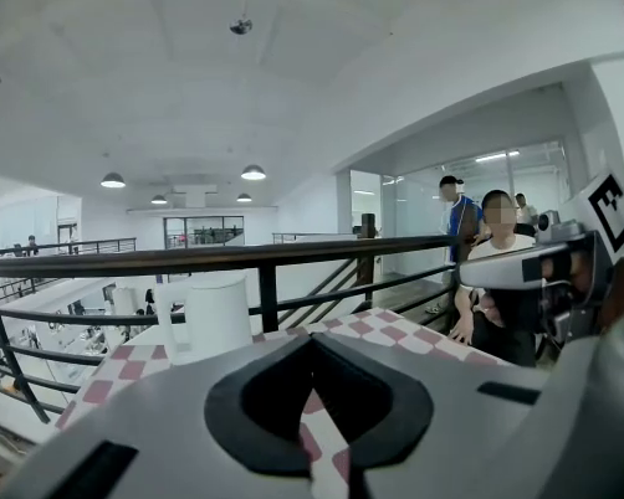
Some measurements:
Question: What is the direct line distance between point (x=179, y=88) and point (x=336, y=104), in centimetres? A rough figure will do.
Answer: 265 centimetres.

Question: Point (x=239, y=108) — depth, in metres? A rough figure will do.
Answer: 2.86 metres.

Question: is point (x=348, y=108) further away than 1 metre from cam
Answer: Yes.

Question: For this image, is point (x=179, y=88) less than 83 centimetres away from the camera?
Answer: No.

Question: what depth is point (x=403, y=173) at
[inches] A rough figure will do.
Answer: 151 inches.

